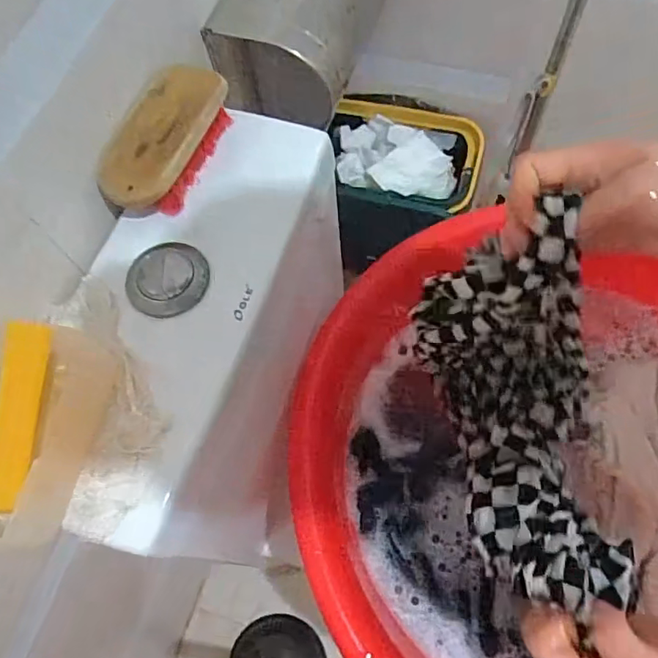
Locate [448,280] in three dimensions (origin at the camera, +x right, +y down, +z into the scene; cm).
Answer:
(7.6, -3.1, 34.9)

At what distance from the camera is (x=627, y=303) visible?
23.53 inches

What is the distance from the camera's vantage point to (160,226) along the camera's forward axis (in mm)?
405

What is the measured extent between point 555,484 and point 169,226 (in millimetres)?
332

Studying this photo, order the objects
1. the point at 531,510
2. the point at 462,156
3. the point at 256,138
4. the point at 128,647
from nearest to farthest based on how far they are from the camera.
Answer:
the point at 531,510
the point at 256,138
the point at 462,156
the point at 128,647

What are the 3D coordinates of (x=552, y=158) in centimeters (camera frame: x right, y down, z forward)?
(12.5, -9.5, 30.5)

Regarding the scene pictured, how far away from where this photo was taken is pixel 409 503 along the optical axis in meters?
0.54

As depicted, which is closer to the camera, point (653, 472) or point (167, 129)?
point (167, 129)

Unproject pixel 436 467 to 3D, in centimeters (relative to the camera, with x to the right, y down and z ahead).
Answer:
(10.9, 14.1, 55.5)

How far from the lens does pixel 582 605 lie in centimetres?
29.6

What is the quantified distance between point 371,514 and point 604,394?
27.2cm

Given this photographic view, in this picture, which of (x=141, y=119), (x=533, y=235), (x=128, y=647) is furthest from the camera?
(x=128, y=647)

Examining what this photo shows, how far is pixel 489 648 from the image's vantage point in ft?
1.58

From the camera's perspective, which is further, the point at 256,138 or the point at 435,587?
the point at 435,587

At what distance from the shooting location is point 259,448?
457 mm

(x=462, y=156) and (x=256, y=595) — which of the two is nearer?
(x=462, y=156)

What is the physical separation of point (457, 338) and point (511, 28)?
2.175 ft

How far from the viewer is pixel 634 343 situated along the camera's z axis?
59.0 centimetres

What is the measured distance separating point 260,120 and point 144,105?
9.1 cm

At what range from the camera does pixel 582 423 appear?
0.53 m

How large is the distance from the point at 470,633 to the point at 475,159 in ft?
1.80

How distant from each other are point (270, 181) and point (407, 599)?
1.288ft

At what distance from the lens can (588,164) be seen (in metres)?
0.30
